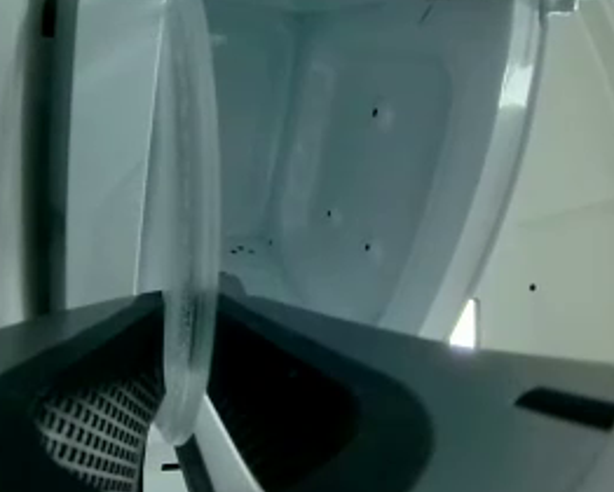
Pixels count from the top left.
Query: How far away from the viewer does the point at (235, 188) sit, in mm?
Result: I'd say 411 millimeters.
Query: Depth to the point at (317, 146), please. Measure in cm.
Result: 38.2 centimeters, roughly.
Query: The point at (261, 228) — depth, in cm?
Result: Estimated at 45.2 centimeters.
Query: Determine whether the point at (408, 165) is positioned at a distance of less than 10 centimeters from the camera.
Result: no
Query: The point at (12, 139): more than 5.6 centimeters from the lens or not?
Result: yes
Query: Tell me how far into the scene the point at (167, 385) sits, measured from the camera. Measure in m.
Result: Roughly 0.116 meters from the viewpoint.
